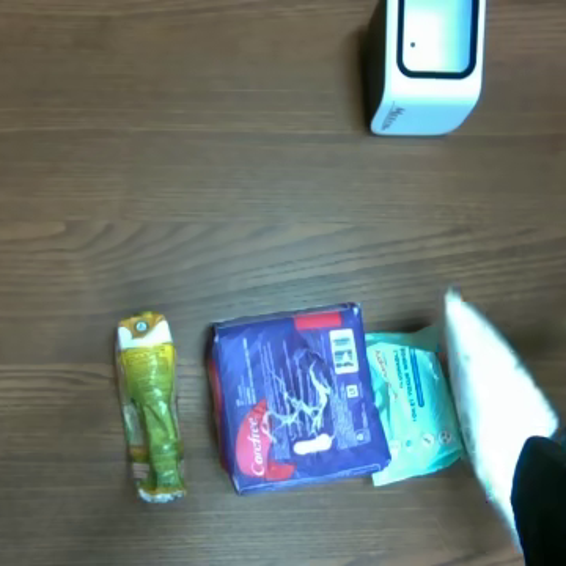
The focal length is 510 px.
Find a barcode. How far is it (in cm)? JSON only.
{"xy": [340, 337], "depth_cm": 39.6}
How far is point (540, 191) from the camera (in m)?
0.50
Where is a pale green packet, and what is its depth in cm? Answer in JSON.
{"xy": [414, 401], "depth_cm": 41.9}
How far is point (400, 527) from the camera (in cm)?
42.8
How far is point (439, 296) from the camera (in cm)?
47.1
